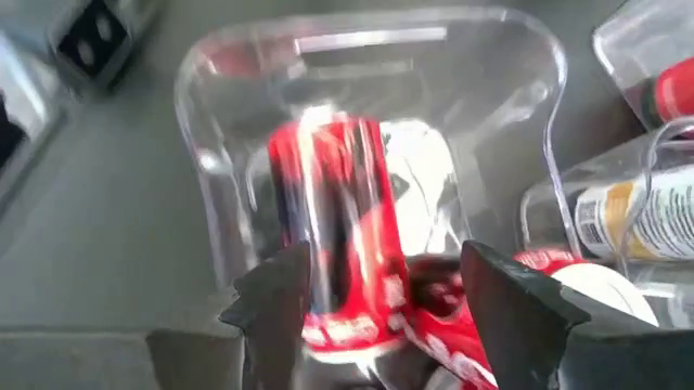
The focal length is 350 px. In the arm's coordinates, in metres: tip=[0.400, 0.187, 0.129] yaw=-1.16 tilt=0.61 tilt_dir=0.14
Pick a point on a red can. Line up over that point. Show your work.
Red can: at (336, 207)
Where the gripper would land: (348, 264)
Gap right in the image ~ -0.006 m
Gap up in the image ~ 0.028 m
Image right, in the arm's axes = (cos(yaw), sin(yaw)) = (cos(-1.16), sin(-1.16)) = (0.399, -0.917)
Image up, in the arm's axes = (-sin(yaw), cos(yaw)) = (0.917, 0.399)
Move = gap right * image right + gap up * image up = -0.006 * (0.399, -0.917) + 0.028 * (0.917, 0.399) = (0.023, 0.017) m
Target = tip + move = (0.400, 0.187) + (0.023, 0.017) = (0.423, 0.204) m
Distance to move = sqrt(0.023**2 + 0.017**2) = 0.029 m
Already lined up (within 0.02 m)? 0.029 >= 0.02, so no
